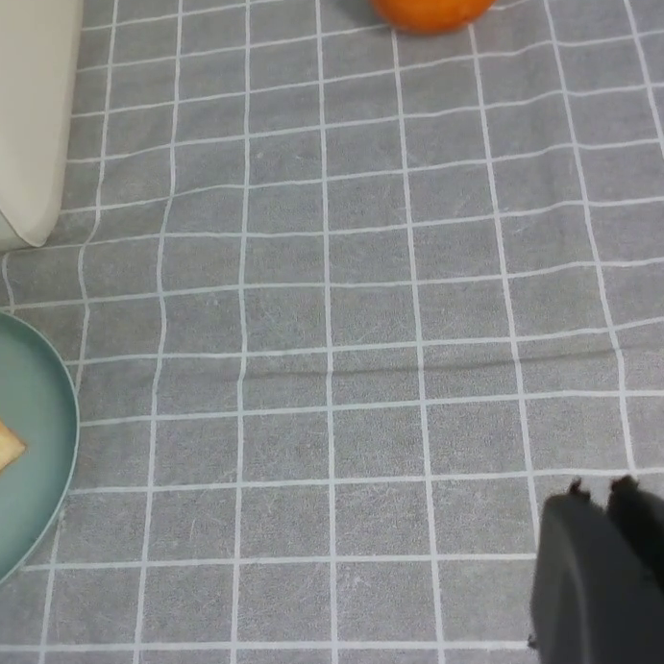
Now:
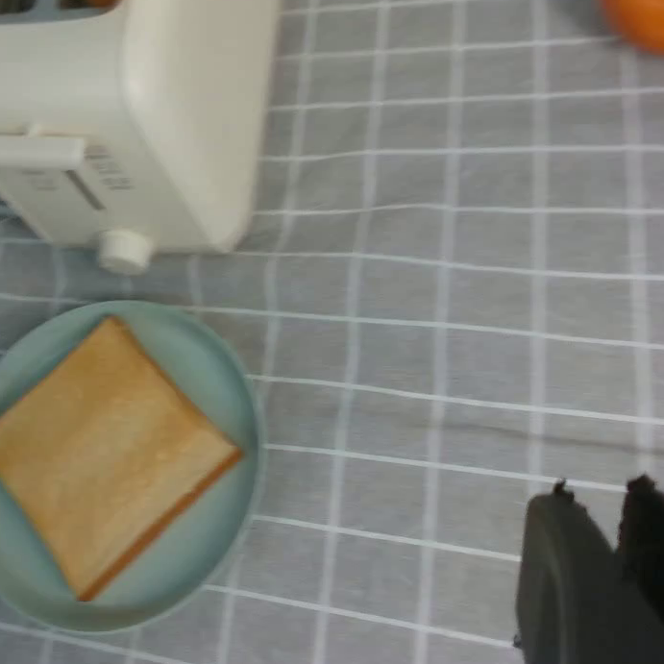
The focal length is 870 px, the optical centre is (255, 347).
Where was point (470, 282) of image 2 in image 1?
[265, 247]
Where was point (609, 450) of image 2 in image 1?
[392, 373]
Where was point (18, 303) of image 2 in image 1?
out of view
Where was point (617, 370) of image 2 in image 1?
[394, 306]
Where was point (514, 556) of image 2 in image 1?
[320, 485]
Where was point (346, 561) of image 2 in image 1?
[163, 516]
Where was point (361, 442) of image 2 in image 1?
[174, 404]
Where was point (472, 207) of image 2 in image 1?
[265, 183]
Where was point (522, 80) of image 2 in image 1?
[306, 69]
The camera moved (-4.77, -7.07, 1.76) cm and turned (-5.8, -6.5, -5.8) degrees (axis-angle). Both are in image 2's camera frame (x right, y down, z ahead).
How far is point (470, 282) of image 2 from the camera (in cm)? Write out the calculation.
In image 1: (265, 247)
Lens distortion: small
Without the rotation = (265, 247) rotated by (5.8, 6.5, 5.8) degrees = (380, 162)
Shift in y = 162 - 282 = -120 px
Pixels from centre = 162 - 347 = -185 px
Depth = (focal length · move down - pixels from centre · move ahead) / shift = (870 · (-7.07) - (-185) · 1.76) / (-120) = (-6150.9 - (-325.6)) / (-120) = -5825.3 / (-120) = 48.5 cm
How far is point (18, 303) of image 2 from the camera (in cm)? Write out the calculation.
In image 1: out of view, so can't triangulate
Estimated depth ≈ 54.9 cm
